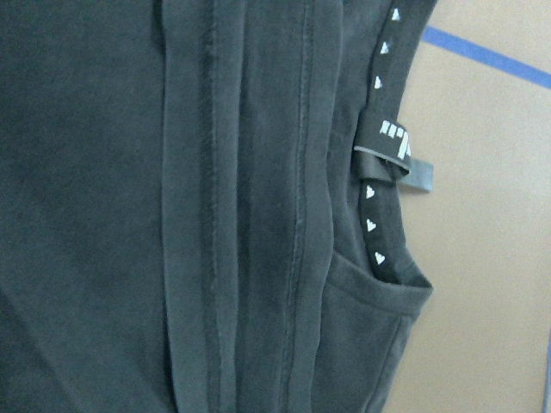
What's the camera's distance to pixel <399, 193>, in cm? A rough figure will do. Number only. 23
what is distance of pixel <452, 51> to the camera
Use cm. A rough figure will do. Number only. 24
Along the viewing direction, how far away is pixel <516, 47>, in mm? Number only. 259
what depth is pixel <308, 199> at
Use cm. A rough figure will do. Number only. 19
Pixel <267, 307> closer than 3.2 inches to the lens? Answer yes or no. no
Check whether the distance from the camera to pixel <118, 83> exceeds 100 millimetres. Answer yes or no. yes
